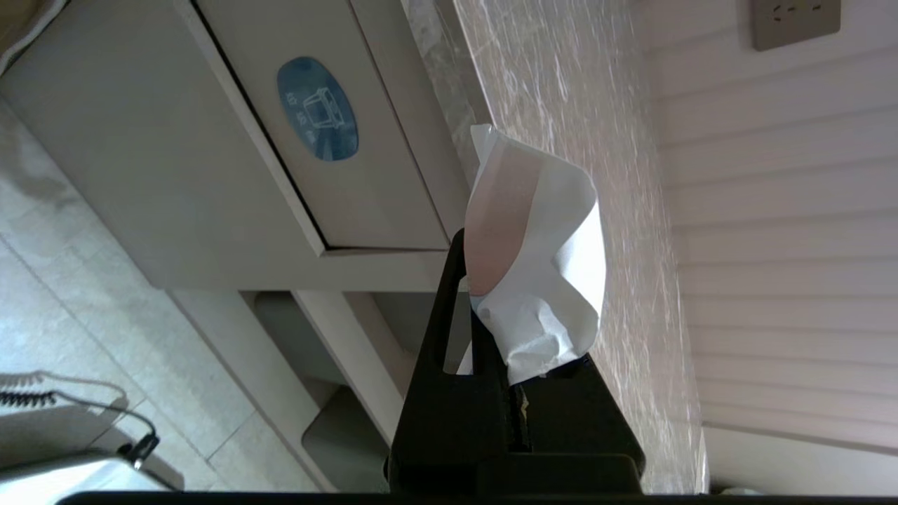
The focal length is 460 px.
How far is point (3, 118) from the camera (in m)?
0.726
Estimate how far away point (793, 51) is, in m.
0.599
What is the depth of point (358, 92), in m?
0.386
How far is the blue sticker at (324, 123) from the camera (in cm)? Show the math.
Real span ~ 9.8 cm
Opposite edges: (293, 60), (342, 159)
Apparent span = sqrt((342 - 293)**2 + (159 - 60)**2) = 110 px
Distance from the camera = focal length * real span / apparent span = 460 * 9.8 / 110 = 41.0 cm
